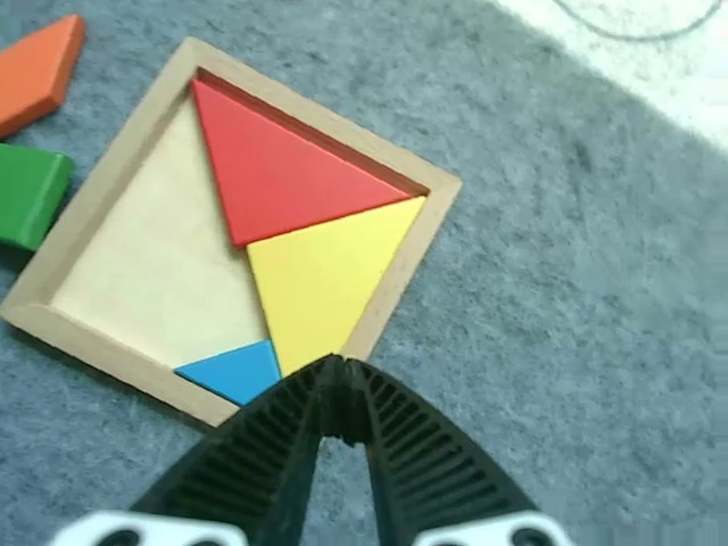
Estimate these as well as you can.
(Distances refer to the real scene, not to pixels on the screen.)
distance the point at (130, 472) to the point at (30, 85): 14.2 centimetres
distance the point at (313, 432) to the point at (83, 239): 12.7 centimetres
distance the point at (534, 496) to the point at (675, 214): 12.5 centimetres
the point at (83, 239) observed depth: 18.3 centimetres
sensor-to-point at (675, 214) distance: 20.9 centimetres
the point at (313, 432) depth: 10.7 centimetres
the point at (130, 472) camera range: 17.6 centimetres
